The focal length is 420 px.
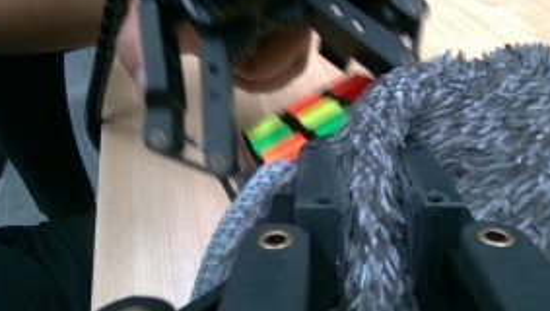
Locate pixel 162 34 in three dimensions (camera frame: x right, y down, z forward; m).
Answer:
(-0.039, -0.043, 0.153)

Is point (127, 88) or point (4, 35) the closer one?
point (4, 35)

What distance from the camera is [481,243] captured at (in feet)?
0.202

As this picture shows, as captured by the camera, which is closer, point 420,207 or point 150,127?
point 420,207

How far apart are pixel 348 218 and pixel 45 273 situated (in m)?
0.267

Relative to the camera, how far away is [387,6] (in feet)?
0.526

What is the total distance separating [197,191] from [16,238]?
0.169m

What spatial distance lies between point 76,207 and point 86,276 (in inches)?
9.87

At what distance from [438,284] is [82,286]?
264 millimetres

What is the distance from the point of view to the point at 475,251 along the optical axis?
60 millimetres

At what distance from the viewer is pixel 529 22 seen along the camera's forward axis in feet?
1.098

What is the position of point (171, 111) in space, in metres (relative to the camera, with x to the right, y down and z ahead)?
(-0.035, -0.015, 0.150)

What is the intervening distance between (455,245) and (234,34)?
0.115 metres

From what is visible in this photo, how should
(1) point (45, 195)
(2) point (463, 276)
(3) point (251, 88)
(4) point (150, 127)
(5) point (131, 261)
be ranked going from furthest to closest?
(1) point (45, 195) > (5) point (131, 261) > (3) point (251, 88) > (4) point (150, 127) > (2) point (463, 276)

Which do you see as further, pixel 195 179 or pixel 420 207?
pixel 195 179

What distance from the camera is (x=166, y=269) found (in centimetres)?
23.4

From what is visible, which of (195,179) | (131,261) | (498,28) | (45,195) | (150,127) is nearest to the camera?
(150,127)

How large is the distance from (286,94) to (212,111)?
17.6cm

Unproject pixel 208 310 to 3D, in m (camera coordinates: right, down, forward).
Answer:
(-0.010, 0.023, 0.066)

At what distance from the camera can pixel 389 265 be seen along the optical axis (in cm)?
7.0

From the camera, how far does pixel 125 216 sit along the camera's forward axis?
26.3 centimetres

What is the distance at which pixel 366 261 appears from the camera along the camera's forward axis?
2.80 inches

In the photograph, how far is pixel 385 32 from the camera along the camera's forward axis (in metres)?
0.154
